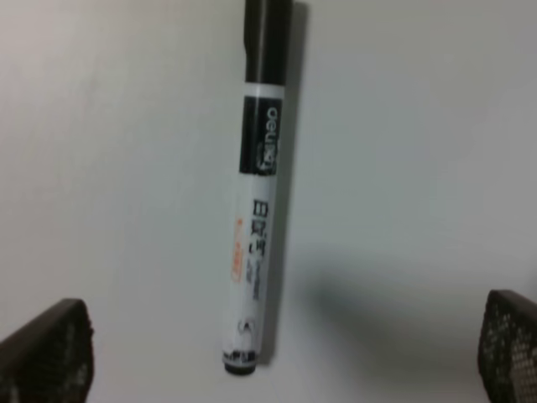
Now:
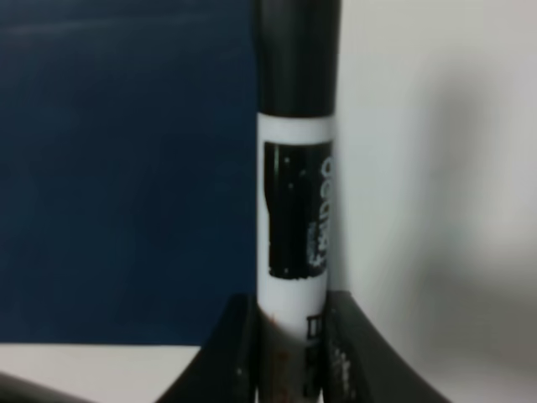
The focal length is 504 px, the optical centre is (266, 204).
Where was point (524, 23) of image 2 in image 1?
[108, 220]
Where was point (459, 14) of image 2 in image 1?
[52, 224]
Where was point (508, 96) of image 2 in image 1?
[120, 282]
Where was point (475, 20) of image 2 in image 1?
[67, 226]
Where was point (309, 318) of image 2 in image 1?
moved
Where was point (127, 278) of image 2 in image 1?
out of view
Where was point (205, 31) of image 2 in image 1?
out of view
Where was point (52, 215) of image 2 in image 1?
out of view
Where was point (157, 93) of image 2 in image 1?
out of view
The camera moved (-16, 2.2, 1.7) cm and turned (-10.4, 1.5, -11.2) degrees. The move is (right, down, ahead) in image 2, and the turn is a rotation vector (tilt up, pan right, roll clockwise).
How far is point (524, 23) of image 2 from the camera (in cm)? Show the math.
Match in image 1: (108, 220)
Lens distortion: small
With the camera's turn undone = (108, 220) rotated by (10.4, -1.5, 11.2) degrees = (100, 95)
Disparity in x = 100 - 524 = -424 px
Pixels from centre = 100 - 266 = -166 px
Depth = (focal length × move right - pixels from centre × move ahead) / disparity = (504 × (-16) - (-166) × 1.7) / (-424) = (-8064 - (-282.2)) / (-424) = -7781.8 / (-424) = 18.4 cm
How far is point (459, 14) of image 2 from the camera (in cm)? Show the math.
Match in image 1: (52, 224)
Lens distortion: small
With the camera's turn undone = (52, 224) rotated by (10.4, -1.5, 11.2) degrees = (42, 88)
Disparity in x = 42 - 459 = -417 px
Pixels from centre = 42 - 266 = -224 px
Depth = (focal length × move right - pixels from centre × move ahead) / disparity = (504 × (-16) - (-224) × 1.7) / (-417) = (-8064 - (-380.8)) / (-417) = -7683.2 / (-417) = 18.4 cm
